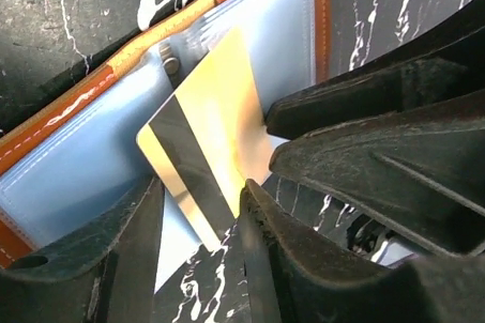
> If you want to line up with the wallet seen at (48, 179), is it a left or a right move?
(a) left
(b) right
a
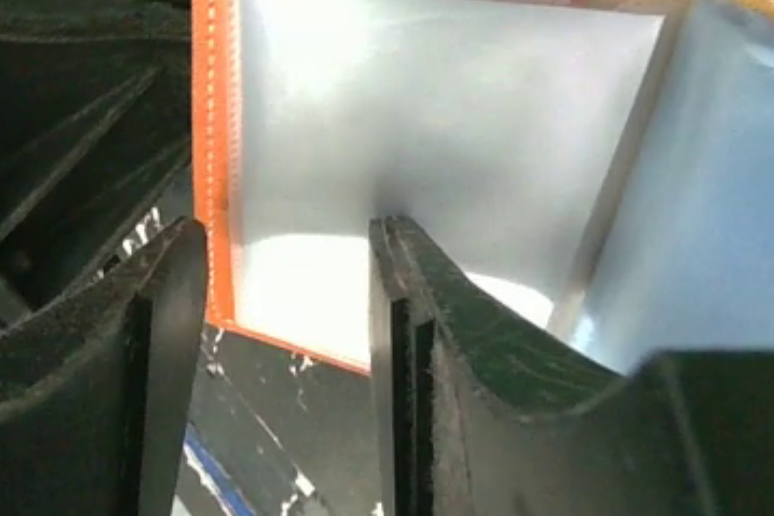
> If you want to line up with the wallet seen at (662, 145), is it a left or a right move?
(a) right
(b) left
a
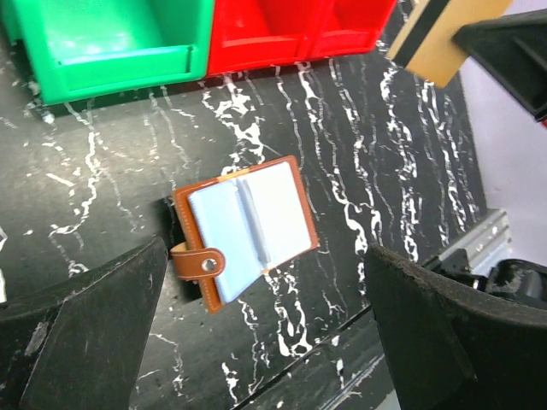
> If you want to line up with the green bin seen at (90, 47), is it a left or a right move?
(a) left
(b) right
a
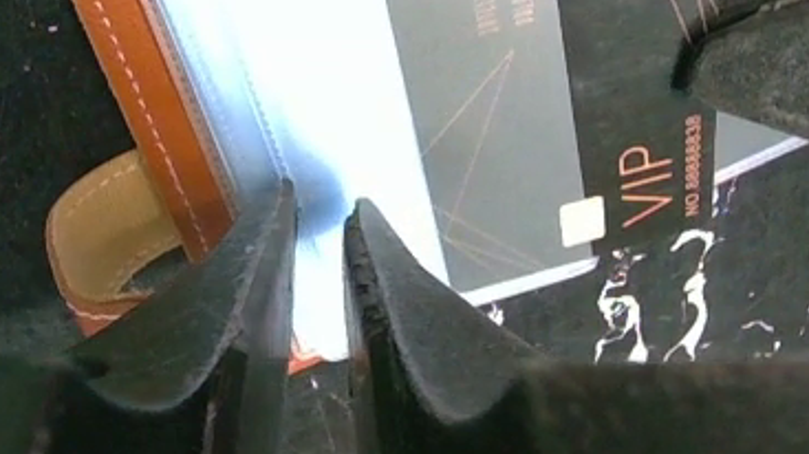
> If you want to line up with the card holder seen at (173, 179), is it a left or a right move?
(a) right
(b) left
b
